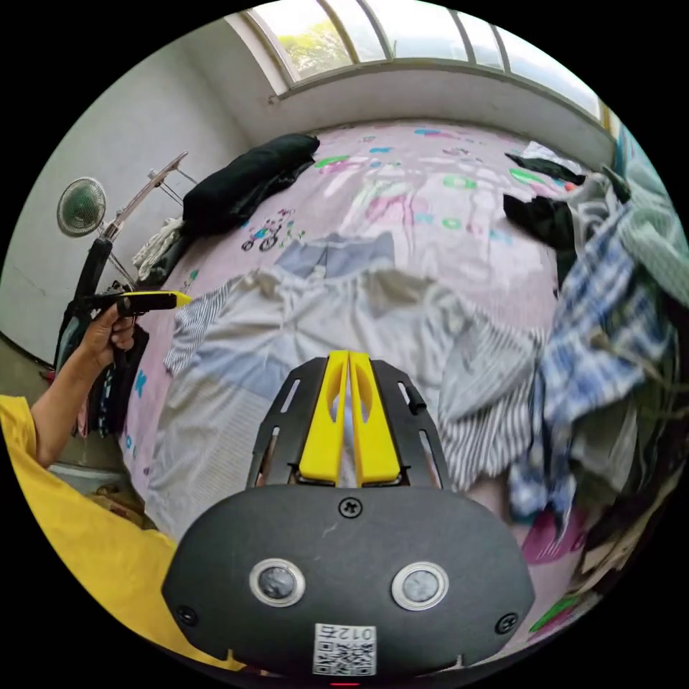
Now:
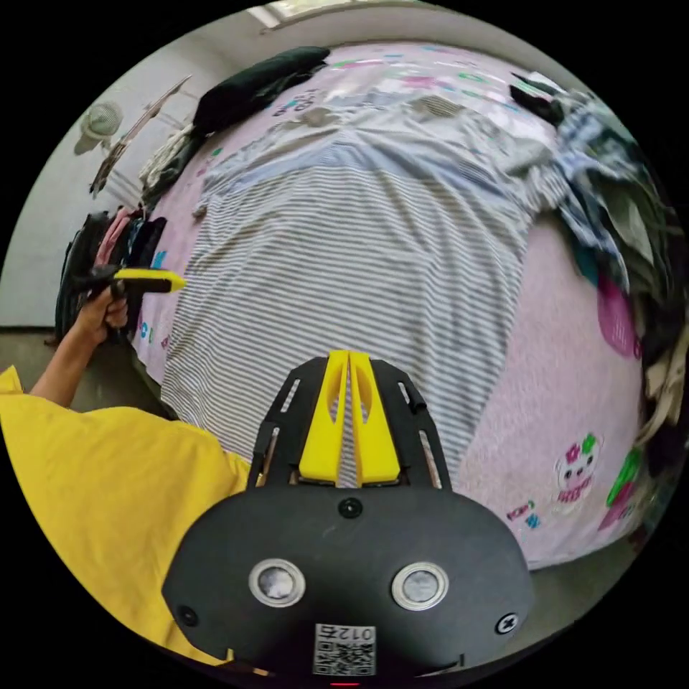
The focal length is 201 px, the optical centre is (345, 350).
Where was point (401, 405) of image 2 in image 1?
on the gripper
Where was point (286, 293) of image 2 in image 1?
hidden
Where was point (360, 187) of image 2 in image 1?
hidden
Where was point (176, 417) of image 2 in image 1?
[158, 532]
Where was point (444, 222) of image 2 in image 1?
hidden
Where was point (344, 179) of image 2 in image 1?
hidden
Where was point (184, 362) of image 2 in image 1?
[162, 503]
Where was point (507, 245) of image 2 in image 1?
hidden
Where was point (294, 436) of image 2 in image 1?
on the gripper
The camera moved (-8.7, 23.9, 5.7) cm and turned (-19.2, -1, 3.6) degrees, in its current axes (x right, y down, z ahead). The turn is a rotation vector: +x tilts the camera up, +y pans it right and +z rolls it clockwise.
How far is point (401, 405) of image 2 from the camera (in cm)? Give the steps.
In image 1: it moves with the camera, so can't triangulate
Depth by eye: about 8.0 cm
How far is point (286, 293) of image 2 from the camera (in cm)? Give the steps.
In image 1: hidden, so can't triangulate
Depth by eye: about 22.9 cm
